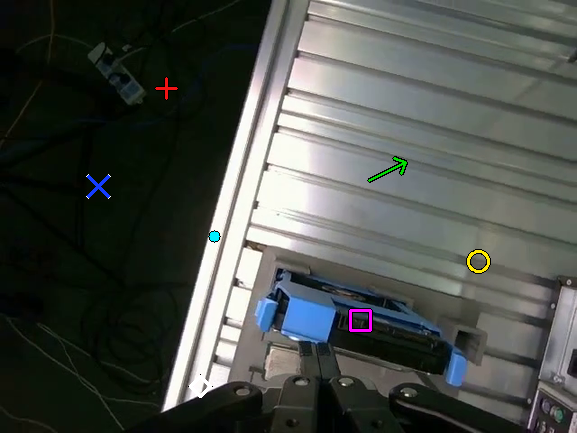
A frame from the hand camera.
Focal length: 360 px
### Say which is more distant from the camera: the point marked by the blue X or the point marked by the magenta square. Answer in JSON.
{"answer": "point marked by the blue X"}

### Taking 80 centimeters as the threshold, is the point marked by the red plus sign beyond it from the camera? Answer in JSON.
{"answer": true}

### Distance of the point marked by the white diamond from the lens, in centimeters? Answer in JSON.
{"answer_cm": 35.3}

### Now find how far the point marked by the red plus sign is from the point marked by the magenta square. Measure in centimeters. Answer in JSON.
{"answer_cm": 121.7}

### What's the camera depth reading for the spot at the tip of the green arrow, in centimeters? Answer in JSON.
{"answer_cm": 35.4}

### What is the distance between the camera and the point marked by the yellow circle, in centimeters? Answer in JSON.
{"answer_cm": 34.9}

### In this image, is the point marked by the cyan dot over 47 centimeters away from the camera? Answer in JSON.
{"answer": false}

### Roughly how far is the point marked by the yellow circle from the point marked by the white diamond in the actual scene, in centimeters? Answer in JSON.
{"answer_cm": 30.2}

